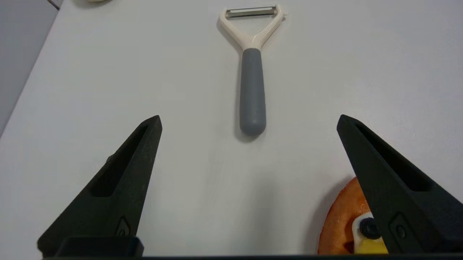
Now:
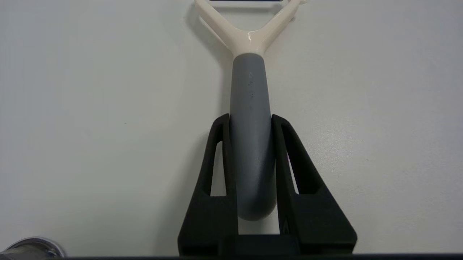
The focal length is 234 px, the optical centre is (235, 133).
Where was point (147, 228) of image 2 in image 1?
[187, 148]
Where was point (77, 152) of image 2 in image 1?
[149, 109]
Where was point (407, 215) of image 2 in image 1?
[337, 142]
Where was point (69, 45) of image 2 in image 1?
[140, 49]
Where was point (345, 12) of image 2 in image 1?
[311, 16]
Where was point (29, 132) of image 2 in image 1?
[123, 99]
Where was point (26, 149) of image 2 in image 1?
[122, 108]
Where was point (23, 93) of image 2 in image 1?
[118, 78]
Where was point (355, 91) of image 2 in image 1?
[312, 68]
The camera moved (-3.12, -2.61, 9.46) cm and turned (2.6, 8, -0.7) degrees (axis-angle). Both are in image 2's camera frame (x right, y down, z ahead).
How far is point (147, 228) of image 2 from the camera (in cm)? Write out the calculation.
In image 1: (187, 148)
Lens distortion: small
With the camera's turn undone = (187, 148) rotated by (-2.6, -8, 0.7) degrees = (151, 159)
Parallax in y = 159 - 228 = -69 px
Pixels from centre = 159 - 133 = 26 px
Depth = (focal length × move down - pixels from centre × move ahead) / parallax = (234 × (-2.61) - 26 × 9.46) / (-69) = (-610.74 - 245.96) / (-69) = -856.7 / (-69) = 12.4 cm
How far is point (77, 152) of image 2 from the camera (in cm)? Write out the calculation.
In image 1: (149, 109)
Lens distortion: small
With the camera's turn undone = (149, 109) rotated by (-2.6, -8, 0.7) degrees = (110, 117)
Parallax in y = 117 - 152 = -35 px
Pixels from centre = 117 - 133 = -16 px
Depth = (focal length × move down - pixels from centre × move ahead) / parallax = (234 × (-2.61) - (-16) × 9.46) / (-35) = (-610.74 - (-151.36)) / (-35) = -459.38 / (-35) = 13.1 cm
